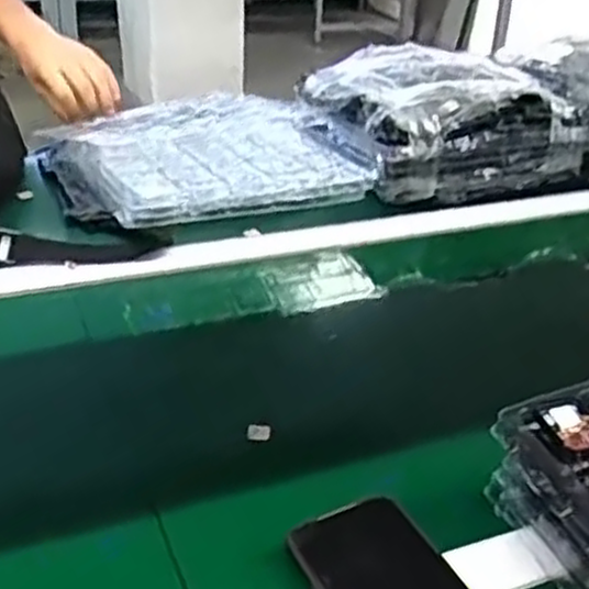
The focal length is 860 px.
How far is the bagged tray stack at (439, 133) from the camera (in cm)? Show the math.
Edge pixels: (309, 104), (569, 104)
Actual size ≈ 34.4 cm
Apparent size = 569 - 309 = 260 px
Distance from the camera = focal length * actual size / apparent size = 860 * 34.4 / 260 = 113.8 cm
